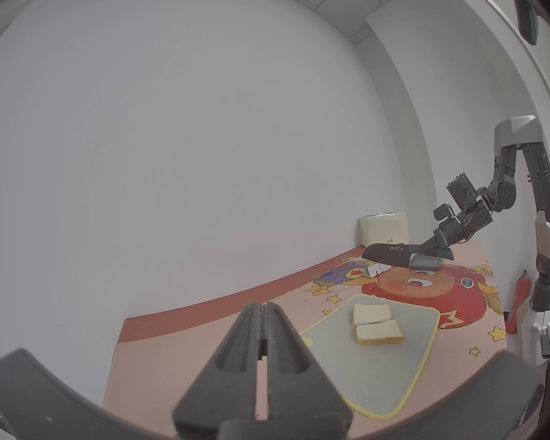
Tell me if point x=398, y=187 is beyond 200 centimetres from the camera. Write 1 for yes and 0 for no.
0
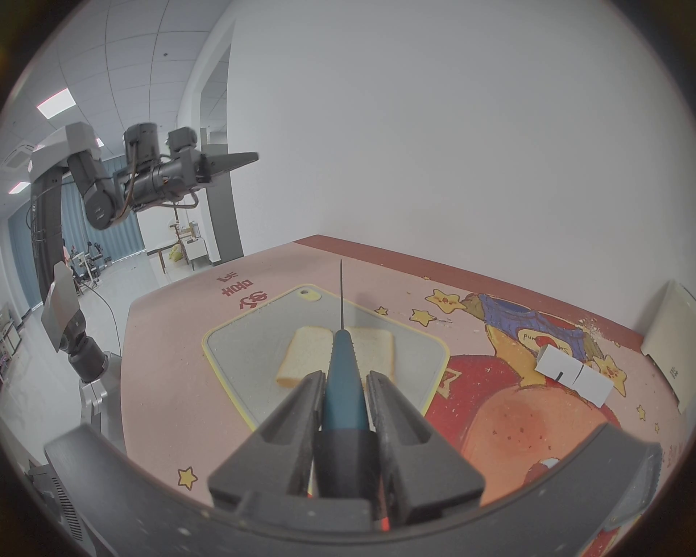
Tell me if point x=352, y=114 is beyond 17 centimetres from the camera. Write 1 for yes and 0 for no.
1
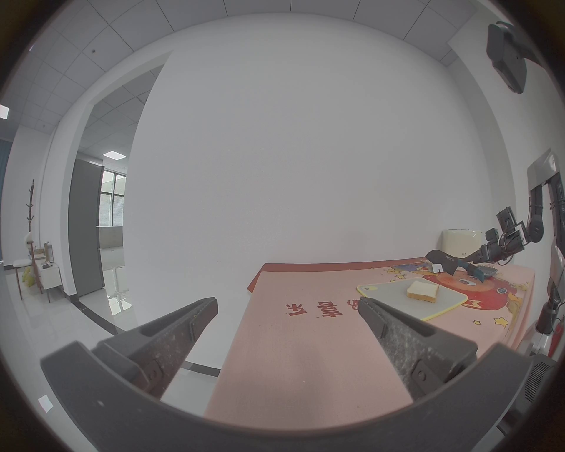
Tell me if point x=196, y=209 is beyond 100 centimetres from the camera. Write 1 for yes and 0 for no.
0
